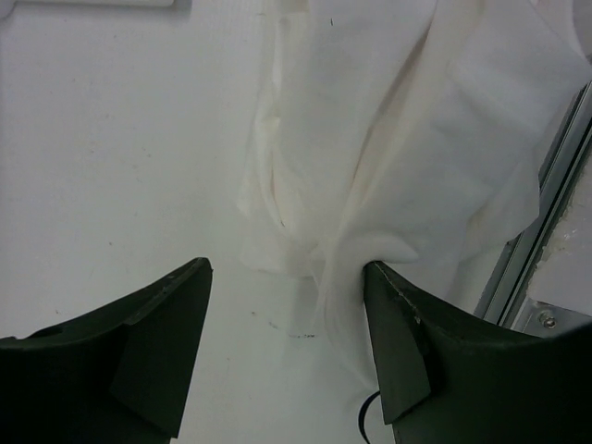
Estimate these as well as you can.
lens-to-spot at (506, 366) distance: 47 millimetres
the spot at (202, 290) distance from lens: 140 millimetres
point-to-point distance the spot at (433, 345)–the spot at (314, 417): 315 millimetres
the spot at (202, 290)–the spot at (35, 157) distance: 304 millimetres
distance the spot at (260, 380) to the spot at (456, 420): 309 millimetres
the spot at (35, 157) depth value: 338 millimetres
